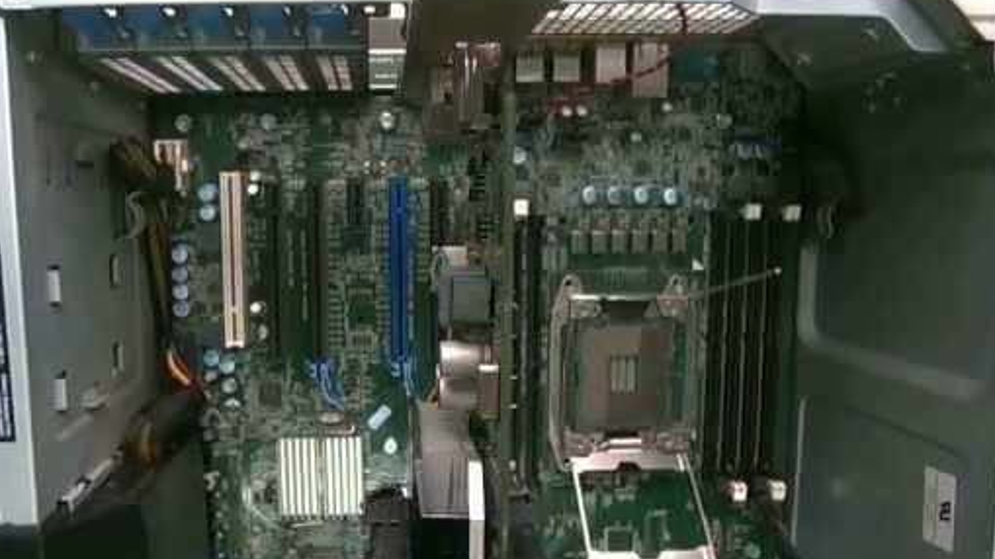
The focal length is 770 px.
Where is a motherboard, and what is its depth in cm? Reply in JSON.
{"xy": [339, 231], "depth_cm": 38.8}
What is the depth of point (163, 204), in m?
0.378
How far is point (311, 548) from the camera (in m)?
0.404
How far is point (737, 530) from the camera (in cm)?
41.2
